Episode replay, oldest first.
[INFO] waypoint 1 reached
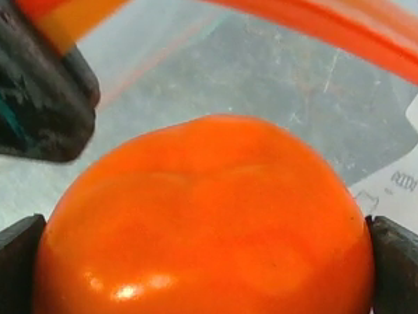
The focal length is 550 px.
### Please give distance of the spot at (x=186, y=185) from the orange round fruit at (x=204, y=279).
2.2 centimetres

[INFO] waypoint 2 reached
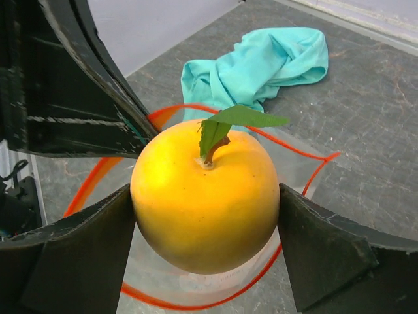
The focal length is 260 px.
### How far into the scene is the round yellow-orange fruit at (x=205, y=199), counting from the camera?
10.4 centimetres

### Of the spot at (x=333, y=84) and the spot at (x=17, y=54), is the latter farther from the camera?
nope

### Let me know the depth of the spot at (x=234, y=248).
10.8 centimetres

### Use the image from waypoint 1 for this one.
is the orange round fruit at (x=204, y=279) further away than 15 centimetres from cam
nope

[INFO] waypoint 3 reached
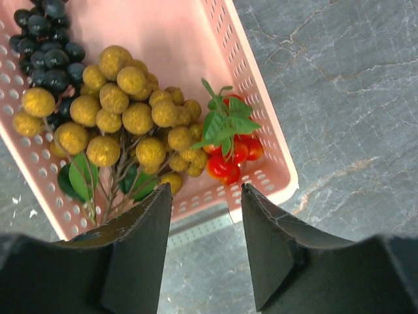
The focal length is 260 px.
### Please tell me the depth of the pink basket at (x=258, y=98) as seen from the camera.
21.5 centimetres

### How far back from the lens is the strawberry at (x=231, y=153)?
24.4 centimetres

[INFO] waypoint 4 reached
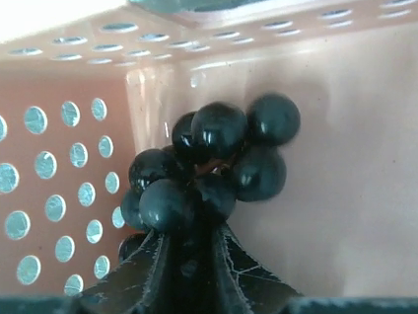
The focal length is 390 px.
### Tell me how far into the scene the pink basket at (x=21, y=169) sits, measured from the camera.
11.4 centimetres

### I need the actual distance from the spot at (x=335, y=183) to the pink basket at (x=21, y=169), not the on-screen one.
10.8 centimetres

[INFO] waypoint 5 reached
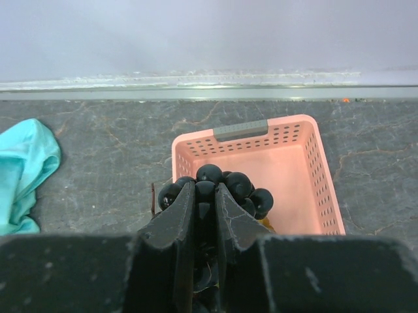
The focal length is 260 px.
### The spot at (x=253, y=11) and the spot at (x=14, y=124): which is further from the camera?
the spot at (x=14, y=124)

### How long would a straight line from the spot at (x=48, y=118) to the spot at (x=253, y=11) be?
49.1 centimetres

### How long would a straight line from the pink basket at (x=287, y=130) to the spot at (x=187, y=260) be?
33.2 centimetres

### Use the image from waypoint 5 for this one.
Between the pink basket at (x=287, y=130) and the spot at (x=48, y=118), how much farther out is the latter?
19.1 centimetres

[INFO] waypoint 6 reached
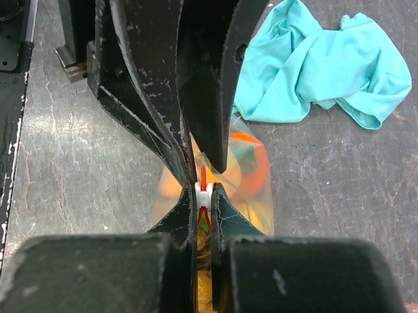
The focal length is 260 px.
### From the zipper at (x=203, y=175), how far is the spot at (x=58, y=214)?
29.4 centimetres

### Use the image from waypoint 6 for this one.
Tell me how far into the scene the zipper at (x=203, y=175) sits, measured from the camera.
14.6 centimetres

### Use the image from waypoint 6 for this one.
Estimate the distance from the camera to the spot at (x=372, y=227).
43.4 centimetres

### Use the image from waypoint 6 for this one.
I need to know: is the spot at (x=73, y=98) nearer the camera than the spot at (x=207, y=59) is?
nope

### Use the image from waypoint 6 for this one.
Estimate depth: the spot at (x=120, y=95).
13.3 centimetres

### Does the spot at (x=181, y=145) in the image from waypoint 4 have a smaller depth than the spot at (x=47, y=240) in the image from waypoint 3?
yep

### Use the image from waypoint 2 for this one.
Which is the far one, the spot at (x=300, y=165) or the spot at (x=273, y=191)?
the spot at (x=300, y=165)

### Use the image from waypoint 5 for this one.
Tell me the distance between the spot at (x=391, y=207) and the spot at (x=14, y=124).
76.6 centimetres

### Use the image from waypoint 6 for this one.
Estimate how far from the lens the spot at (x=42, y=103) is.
36.2 centimetres

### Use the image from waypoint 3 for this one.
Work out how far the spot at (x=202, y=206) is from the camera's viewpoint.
24.9 centimetres

